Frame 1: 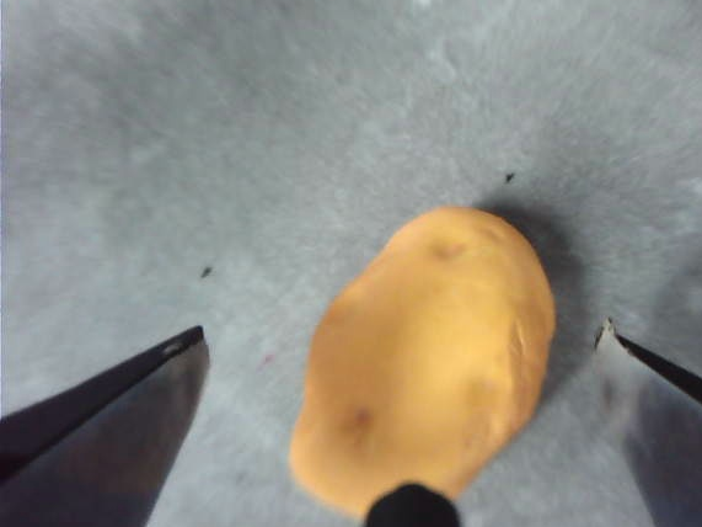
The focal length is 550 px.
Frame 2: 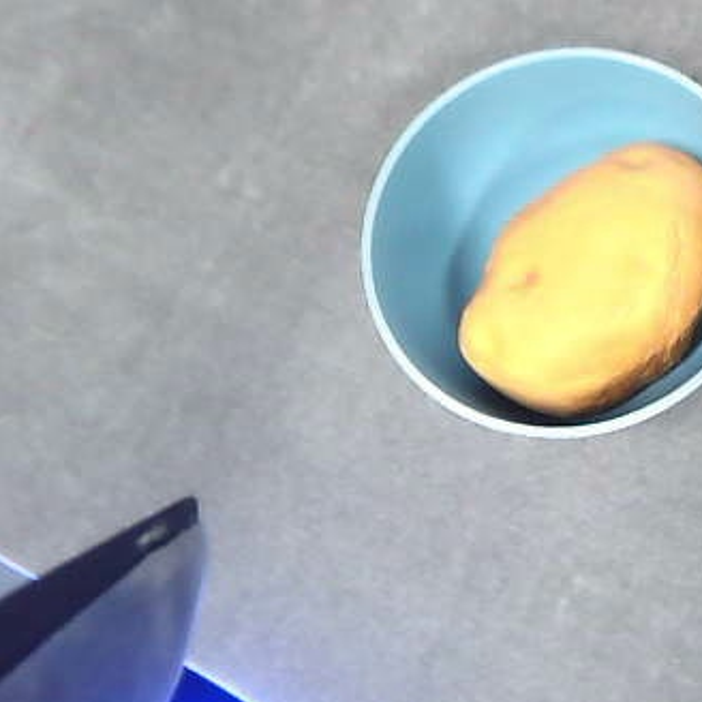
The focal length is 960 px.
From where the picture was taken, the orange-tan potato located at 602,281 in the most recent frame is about 27.5 cm away.
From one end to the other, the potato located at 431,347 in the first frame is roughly 9.2 cm.
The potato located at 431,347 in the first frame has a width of 6.1 cm.
